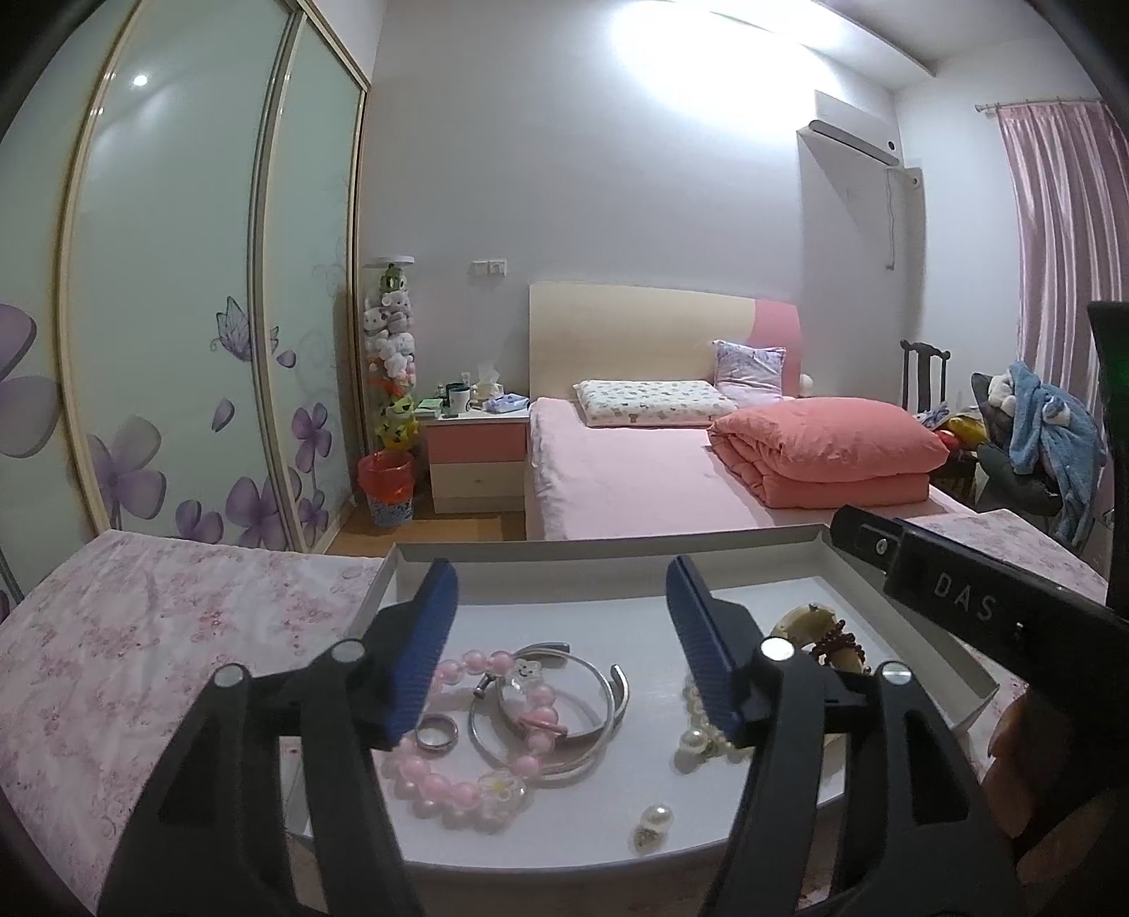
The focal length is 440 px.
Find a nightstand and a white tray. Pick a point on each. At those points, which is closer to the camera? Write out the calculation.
Nightstand: at (476, 450), depth ≈ 182.4 cm
White tray: at (598, 597), depth ≈ 27.2 cm
Depths: 27.2 < 182.4
Closer: white tray
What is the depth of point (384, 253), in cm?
182.1
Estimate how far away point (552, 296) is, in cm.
193.3
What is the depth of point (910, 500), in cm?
102.9
